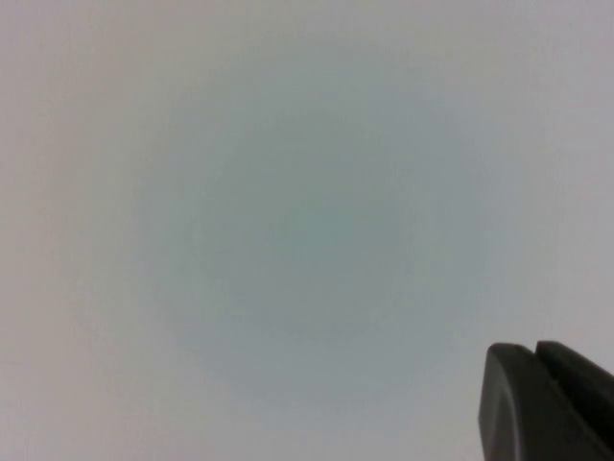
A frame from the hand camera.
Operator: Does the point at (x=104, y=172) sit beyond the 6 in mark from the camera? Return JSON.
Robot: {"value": true}
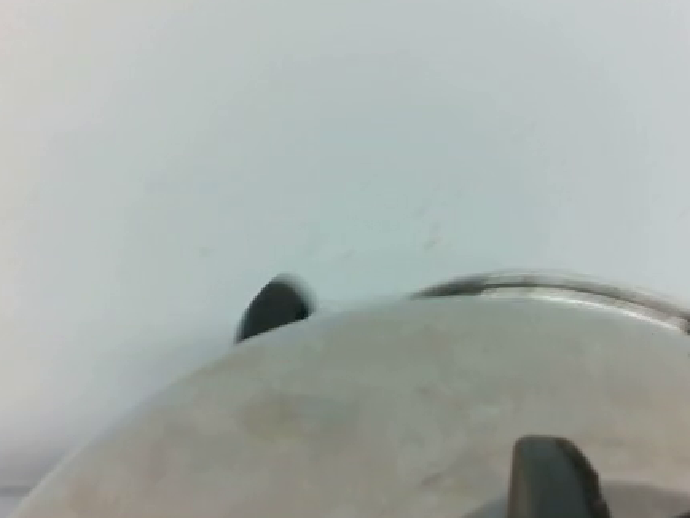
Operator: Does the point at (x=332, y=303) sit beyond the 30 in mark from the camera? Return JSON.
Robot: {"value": false}
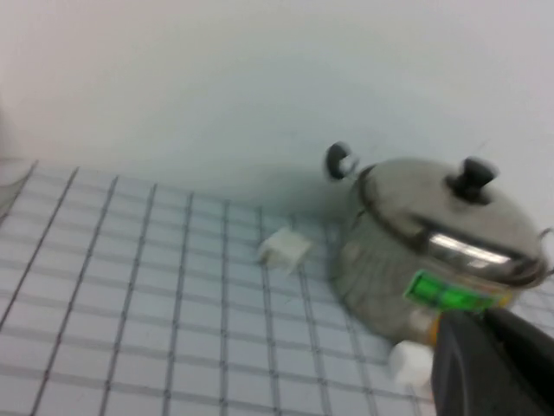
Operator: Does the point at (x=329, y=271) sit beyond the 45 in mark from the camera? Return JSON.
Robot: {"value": false}
